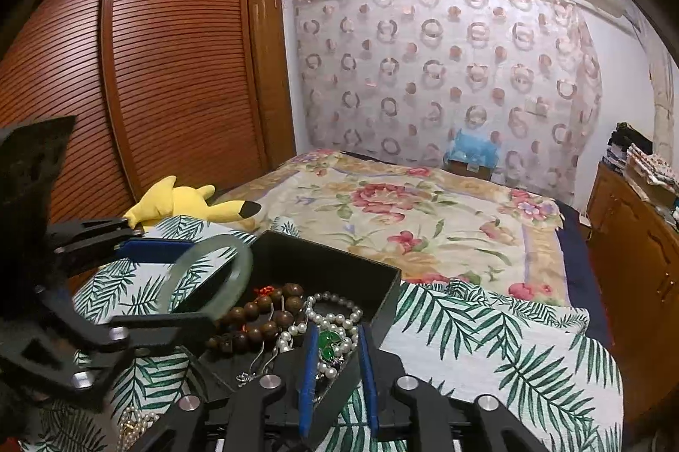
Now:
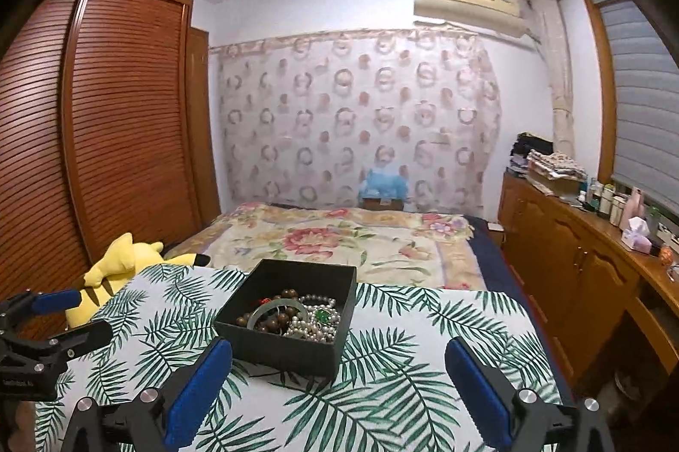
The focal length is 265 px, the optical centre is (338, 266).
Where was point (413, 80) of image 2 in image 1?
[509, 40]
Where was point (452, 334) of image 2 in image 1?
[522, 411]
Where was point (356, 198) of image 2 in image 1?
[442, 158]
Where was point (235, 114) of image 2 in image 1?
[313, 58]
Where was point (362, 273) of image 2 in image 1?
[433, 249]
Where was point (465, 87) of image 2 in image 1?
[564, 57]
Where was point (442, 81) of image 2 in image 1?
[540, 46]
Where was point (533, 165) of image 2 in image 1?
[633, 162]
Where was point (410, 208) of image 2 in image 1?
[498, 179]
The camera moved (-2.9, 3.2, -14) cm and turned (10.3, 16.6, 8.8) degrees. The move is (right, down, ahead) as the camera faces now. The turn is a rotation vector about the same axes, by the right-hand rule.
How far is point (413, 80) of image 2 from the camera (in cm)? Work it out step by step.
In image 1: (509, 40)
Lens distortion: too large to triangulate
Depth: about 154.7 cm
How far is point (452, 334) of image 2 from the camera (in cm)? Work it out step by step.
In image 1: (522, 411)
Lens distortion: too large to triangulate
Depth: about 29.1 cm
